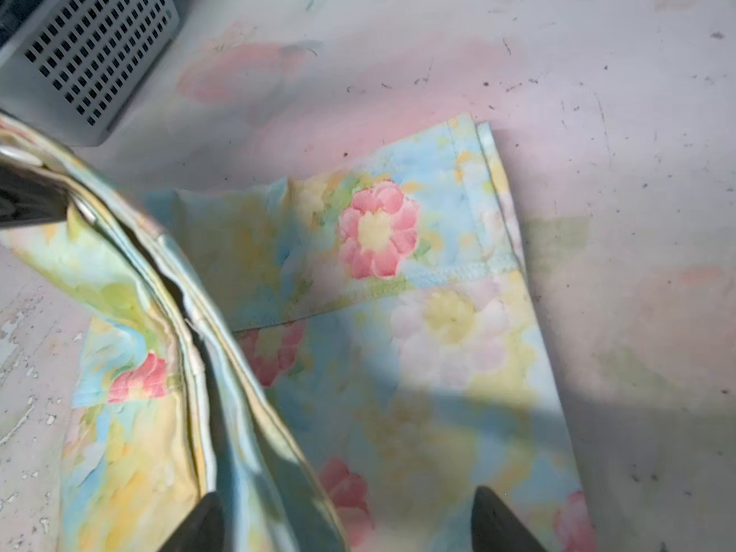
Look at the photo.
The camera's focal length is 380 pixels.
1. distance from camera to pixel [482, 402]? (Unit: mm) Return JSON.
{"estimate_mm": 154}
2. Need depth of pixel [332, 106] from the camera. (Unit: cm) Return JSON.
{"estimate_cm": 29}
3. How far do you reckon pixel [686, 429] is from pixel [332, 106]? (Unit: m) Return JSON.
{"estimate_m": 0.27}
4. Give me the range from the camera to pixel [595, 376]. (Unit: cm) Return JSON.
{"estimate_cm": 15}
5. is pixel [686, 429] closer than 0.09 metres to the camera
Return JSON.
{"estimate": false}
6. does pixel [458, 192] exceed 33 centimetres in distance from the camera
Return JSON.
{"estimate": false}
